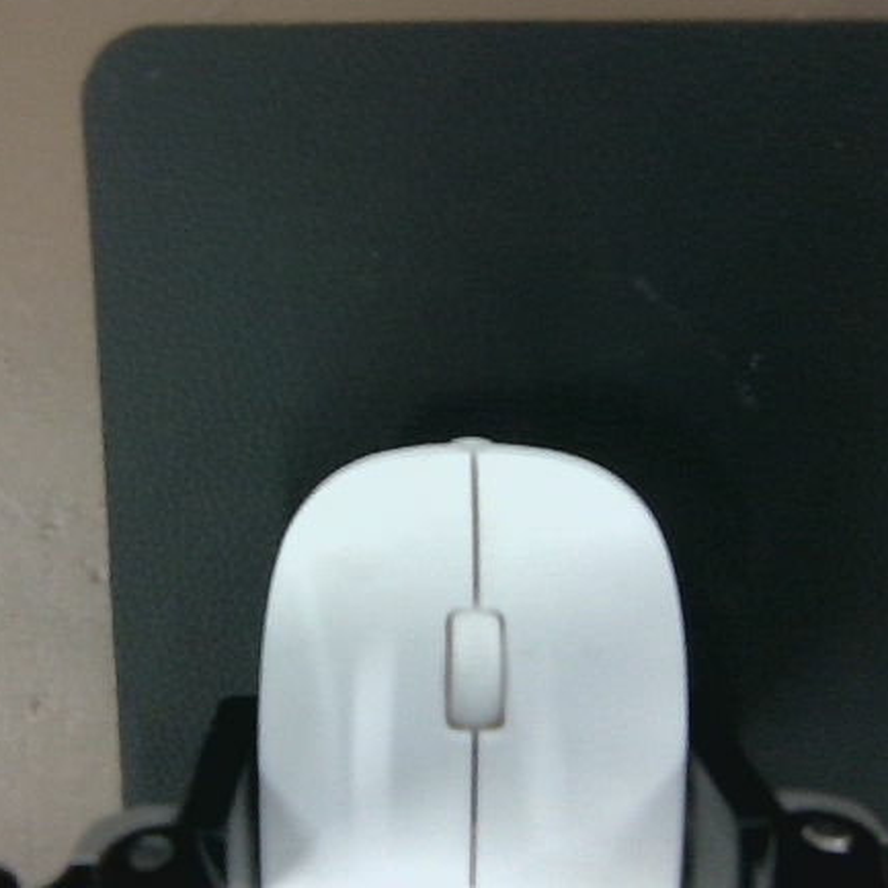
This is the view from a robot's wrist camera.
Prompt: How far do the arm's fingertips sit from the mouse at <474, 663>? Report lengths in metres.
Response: 0.037m

